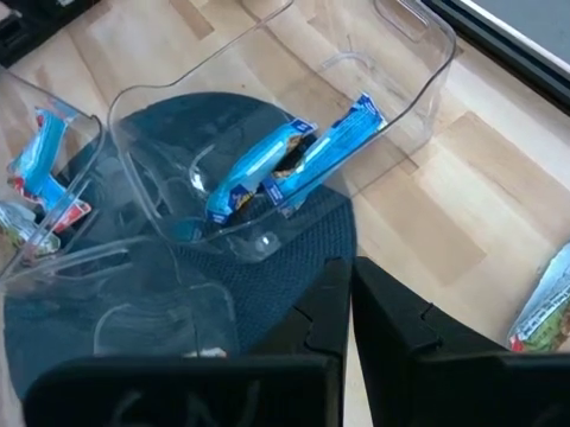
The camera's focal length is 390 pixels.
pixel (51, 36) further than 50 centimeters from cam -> Yes
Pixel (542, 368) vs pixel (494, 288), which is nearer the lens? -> Pixel (542, 368).
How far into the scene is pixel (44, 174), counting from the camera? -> Approximately 44.3 centimeters.
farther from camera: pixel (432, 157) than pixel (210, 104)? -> No
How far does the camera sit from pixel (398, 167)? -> It's roughly 35.1 centimeters from the lens.
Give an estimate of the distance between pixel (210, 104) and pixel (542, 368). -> I get 44.8 centimeters.
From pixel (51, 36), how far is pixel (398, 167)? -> 55.3 centimeters or so.
